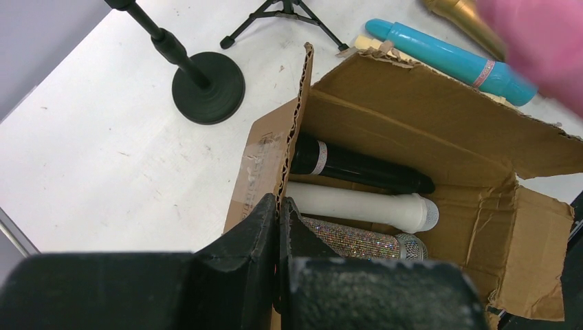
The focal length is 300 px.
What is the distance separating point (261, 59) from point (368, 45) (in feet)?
0.52

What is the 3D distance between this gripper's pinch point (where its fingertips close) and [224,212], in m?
0.30

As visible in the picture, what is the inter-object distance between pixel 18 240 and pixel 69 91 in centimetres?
24.4

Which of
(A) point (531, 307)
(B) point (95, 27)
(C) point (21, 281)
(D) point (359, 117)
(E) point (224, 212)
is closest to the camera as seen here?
(C) point (21, 281)

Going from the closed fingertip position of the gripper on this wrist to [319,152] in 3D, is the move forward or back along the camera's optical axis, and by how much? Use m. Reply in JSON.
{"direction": "forward", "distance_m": 0.151}

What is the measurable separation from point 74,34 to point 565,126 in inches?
29.33

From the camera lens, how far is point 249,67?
1.472ft

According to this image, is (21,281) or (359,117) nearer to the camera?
(21,281)

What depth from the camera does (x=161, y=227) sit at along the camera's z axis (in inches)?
17.08

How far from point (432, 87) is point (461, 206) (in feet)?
0.72

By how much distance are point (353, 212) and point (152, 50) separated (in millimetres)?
393

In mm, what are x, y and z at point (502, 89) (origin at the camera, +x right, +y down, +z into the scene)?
(274, -102, 379)

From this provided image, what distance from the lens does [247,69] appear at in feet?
1.47

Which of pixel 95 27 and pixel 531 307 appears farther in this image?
pixel 95 27

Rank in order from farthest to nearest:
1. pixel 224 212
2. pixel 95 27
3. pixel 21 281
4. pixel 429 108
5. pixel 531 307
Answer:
pixel 95 27
pixel 224 212
pixel 531 307
pixel 429 108
pixel 21 281

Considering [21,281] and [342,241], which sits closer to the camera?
[21,281]

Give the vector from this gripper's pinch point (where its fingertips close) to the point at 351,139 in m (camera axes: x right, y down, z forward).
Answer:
(0.064, -0.045, 0.137)

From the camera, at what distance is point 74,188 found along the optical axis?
0.45 meters

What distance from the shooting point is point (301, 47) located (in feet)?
1.46

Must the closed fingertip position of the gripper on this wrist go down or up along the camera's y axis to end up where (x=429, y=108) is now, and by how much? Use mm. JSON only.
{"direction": "up", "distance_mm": 57}

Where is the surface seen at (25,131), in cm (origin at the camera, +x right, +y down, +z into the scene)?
(-42.0, -5.9, 46.7)

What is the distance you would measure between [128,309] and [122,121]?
0.50 m

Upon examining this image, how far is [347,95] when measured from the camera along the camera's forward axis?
0.649 feet

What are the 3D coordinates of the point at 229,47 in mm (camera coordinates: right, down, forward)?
(-92, -185, 454)

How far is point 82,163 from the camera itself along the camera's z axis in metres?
0.45

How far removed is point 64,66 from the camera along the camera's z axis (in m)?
0.47

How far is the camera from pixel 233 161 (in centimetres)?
43.5
